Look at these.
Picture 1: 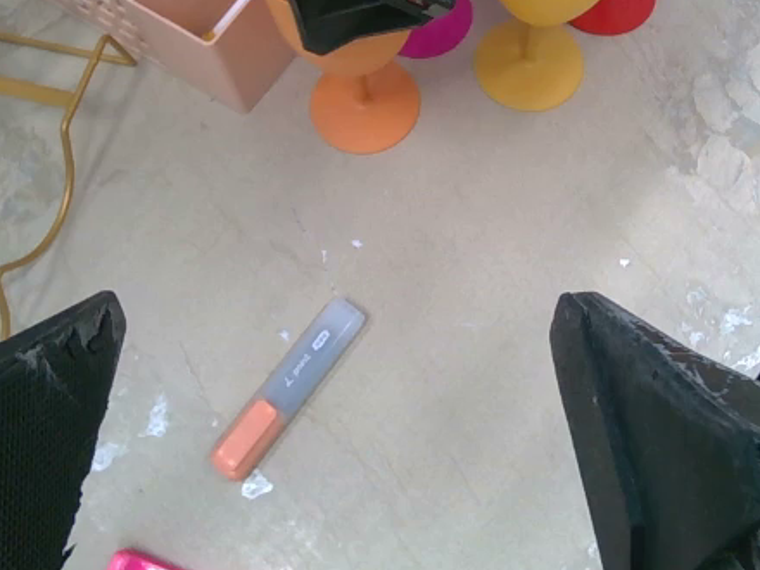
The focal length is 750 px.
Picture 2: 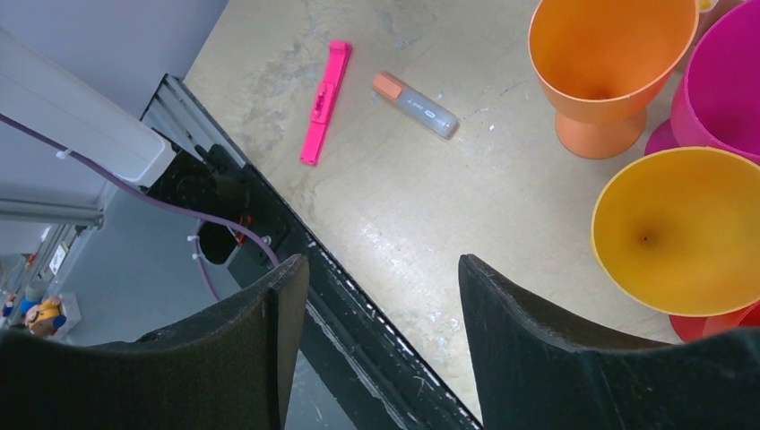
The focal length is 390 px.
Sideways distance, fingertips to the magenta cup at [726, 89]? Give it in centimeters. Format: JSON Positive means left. {"left_cm": -21.5}
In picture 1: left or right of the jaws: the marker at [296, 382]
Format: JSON {"result": "left"}
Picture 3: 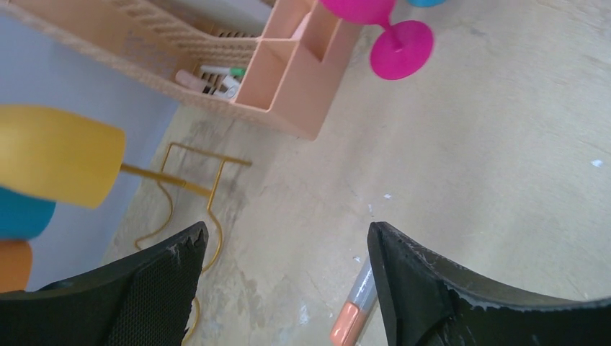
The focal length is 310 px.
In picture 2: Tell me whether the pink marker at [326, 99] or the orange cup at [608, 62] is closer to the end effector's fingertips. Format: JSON {"result": "orange cup"}
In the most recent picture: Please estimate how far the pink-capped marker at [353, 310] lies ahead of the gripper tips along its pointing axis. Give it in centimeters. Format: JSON {"result_cm": 2.1}
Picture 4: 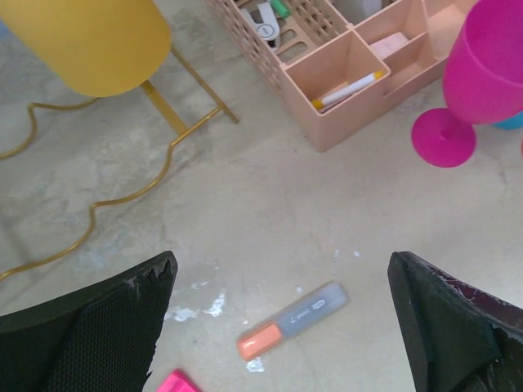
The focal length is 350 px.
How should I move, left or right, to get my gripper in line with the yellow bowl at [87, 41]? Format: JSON {"result": "left"}
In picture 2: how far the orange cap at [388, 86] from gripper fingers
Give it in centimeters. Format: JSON {"result_cm": 34.1}
